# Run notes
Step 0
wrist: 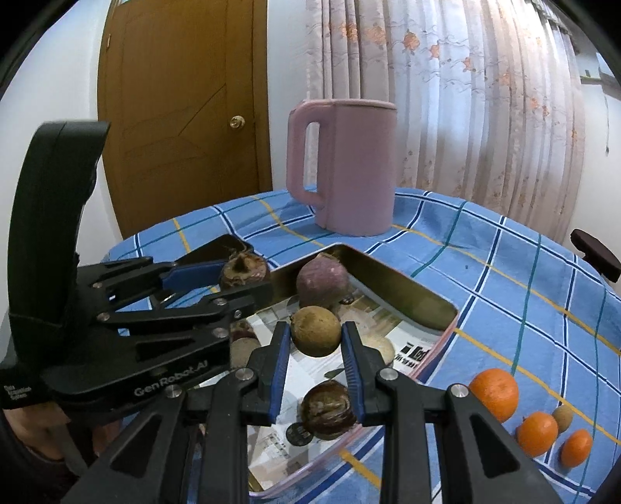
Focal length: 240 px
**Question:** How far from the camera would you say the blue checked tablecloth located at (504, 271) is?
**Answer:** around 10.7in

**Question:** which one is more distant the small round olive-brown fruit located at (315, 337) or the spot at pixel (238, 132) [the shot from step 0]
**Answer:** the spot at pixel (238, 132)

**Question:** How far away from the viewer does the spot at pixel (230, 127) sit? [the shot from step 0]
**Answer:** around 32.8in

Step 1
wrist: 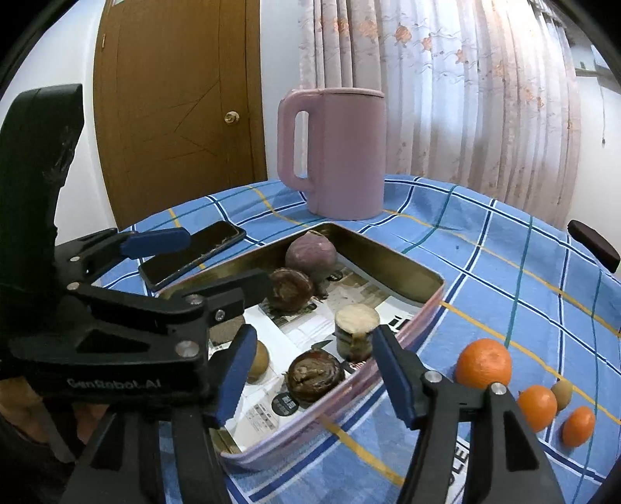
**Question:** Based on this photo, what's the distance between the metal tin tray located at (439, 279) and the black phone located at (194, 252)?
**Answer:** around 11.5in

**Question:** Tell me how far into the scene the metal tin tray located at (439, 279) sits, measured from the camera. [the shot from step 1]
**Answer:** around 7.1in

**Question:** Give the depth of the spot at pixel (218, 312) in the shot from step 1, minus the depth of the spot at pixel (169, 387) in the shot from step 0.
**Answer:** 1.0in

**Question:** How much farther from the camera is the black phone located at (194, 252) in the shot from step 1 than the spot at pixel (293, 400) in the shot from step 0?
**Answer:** 5.5in

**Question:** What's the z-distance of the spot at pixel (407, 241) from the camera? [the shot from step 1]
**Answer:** around 12.3in

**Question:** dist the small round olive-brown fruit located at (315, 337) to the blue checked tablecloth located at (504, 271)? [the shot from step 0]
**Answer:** around 13.0in

